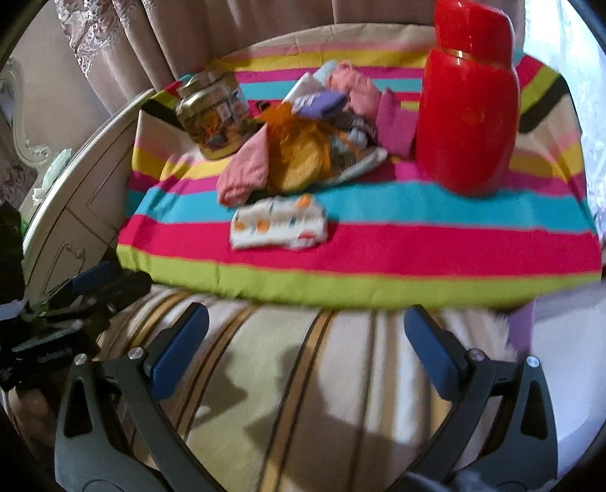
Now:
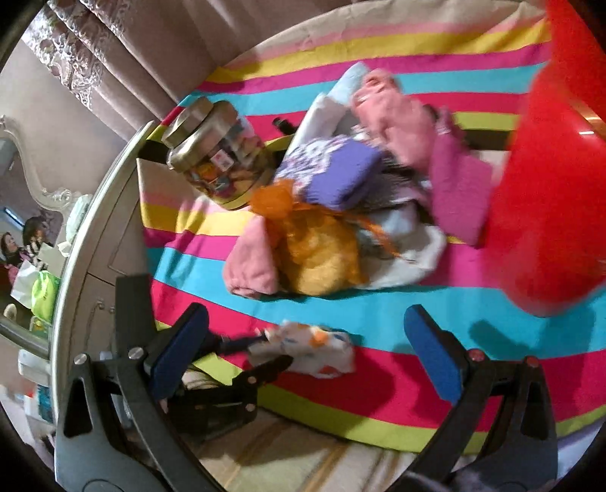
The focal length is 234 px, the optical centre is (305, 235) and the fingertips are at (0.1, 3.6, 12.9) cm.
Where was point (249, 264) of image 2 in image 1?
[247, 163]
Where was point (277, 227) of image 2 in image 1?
[275, 134]
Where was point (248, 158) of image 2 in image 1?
[239, 117]
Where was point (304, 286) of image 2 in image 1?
[287, 182]
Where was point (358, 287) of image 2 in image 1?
[328, 182]
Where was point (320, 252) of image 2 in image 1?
[304, 151]
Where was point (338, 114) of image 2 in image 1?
[316, 88]
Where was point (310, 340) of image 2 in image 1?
[295, 203]
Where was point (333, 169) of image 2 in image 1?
[317, 100]
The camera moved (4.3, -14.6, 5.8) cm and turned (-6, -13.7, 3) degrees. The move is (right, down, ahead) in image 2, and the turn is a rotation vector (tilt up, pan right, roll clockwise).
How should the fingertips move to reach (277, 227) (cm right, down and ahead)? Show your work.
In image 1: (275, 134)
Lens distortion: too large to triangulate
Depth ~ 20.0 cm
Right of the camera = (x - centre x) * depth / focal length = (277 - 305) * 20.0 / 234 = -2.4 cm
Down from the camera = (y - centre y) * depth / focal length = (227 - 235) * 20.0 / 234 = -0.7 cm
Offset = (right, down, depth) - fingertips = (-2.4, -0.7, 20.0) - (0.1, 3.6, 12.9) = (-2.5, -4.3, 7.1) cm
Would closing now pinch that exact spot? no
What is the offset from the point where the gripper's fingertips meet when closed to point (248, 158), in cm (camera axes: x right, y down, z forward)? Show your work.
In image 1: (239, 117)
Lens distortion: too large to triangulate
Depth ~ 32.9 cm
Right of the camera ~ -8.6 cm
Down from the camera ~ -11.6 cm
Offset = (right, down, depth) - fingertips = (-8.6, -11.6, 32.9) - (0.1, 3.6, 12.9) = (-8.7, -15.2, 20.0) cm
Would closing now pinch that exact spot? no
